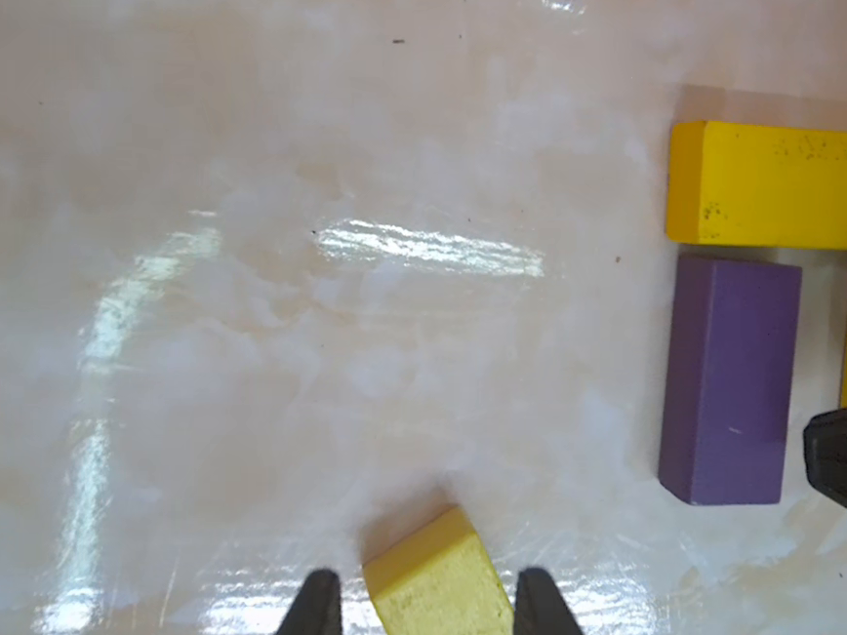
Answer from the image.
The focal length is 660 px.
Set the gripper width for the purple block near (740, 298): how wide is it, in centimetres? around 3.2 cm
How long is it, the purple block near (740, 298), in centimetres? around 6.0 cm
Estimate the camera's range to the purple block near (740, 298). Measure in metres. around 0.169 m
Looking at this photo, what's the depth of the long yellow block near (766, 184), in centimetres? around 16.9 cm
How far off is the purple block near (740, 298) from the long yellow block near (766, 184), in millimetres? around 28 mm
